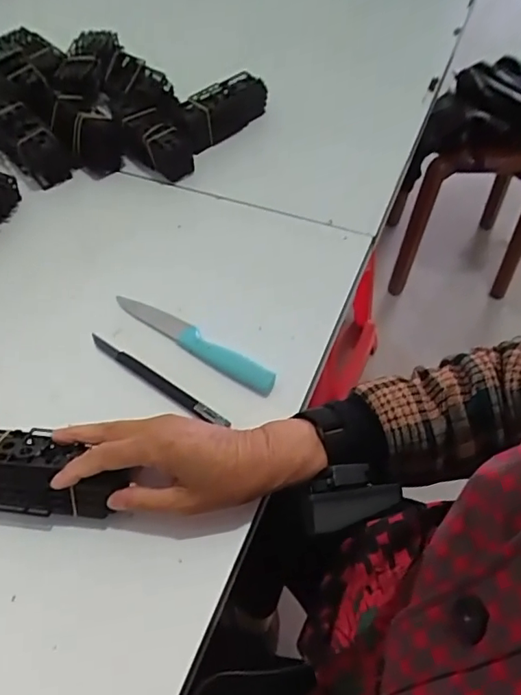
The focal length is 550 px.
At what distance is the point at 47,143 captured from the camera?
63.4 centimetres

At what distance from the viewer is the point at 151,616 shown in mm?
522

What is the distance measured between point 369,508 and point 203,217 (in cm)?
38.5

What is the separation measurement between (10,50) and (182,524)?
0.690 metres

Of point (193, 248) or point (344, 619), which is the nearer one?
point (344, 619)

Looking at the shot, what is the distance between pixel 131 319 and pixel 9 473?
0.187 meters

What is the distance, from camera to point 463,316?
62.77 inches

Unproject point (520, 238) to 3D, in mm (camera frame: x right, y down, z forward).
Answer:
(633, -266, 1337)

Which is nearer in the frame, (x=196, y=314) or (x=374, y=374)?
(x=196, y=314)

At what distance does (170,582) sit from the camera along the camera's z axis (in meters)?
0.534

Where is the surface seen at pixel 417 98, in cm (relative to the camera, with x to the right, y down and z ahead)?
(32.8, -52.0, 114.7)

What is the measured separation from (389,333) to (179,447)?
4.165 ft

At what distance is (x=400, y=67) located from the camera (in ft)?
3.494

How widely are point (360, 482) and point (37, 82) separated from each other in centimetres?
63.5

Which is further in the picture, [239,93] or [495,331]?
[495,331]

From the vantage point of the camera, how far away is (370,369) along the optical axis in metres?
1.551

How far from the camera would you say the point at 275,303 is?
0.805m

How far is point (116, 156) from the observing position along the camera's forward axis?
67.2 centimetres

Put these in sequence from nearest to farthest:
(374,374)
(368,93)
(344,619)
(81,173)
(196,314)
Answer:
(344,619) → (81,173) → (196,314) → (368,93) → (374,374)

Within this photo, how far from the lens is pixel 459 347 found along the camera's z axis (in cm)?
158.2

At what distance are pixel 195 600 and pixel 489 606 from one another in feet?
1.159

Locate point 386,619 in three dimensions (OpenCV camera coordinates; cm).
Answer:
(9.5, 20.5, 41.4)

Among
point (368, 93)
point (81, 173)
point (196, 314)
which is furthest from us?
point (368, 93)
